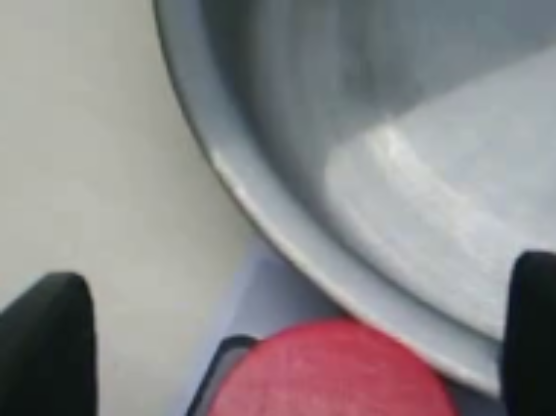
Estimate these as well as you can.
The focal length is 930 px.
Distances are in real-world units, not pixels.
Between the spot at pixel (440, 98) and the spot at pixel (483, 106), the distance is 9 millimeters.
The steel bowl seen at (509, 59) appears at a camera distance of 196 millimeters.
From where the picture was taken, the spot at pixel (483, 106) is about 193 millimeters away.
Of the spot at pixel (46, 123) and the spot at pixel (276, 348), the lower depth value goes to the spot at pixel (276, 348).
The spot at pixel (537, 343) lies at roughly 109 millimeters from the camera.
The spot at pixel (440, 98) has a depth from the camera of 194 millimeters.
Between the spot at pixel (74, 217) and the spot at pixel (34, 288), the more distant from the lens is the spot at pixel (74, 217).
